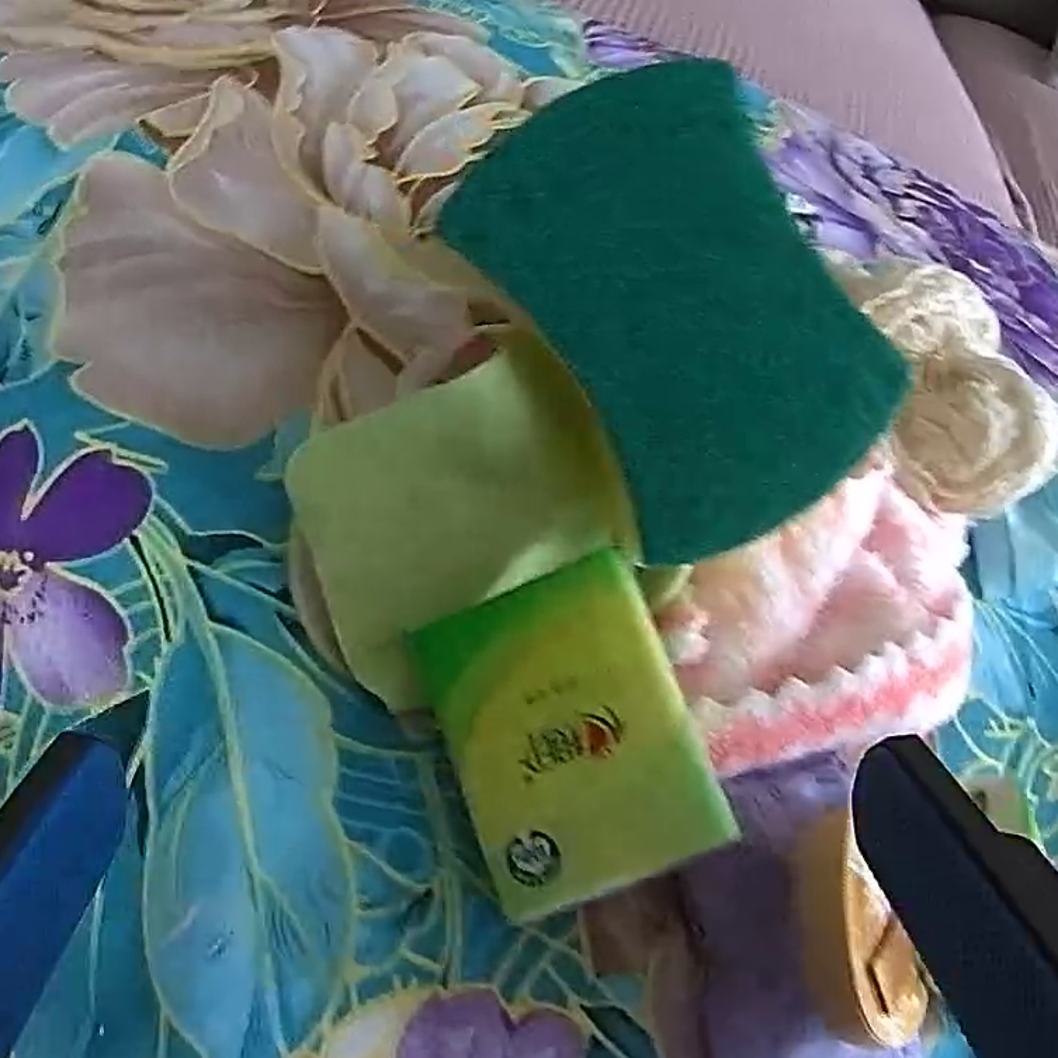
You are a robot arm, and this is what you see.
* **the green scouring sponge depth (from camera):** 15.9 cm
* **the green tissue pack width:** 4.5 cm
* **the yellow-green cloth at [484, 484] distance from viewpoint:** 18.1 cm
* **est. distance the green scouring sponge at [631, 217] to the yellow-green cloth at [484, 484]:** 6.3 cm
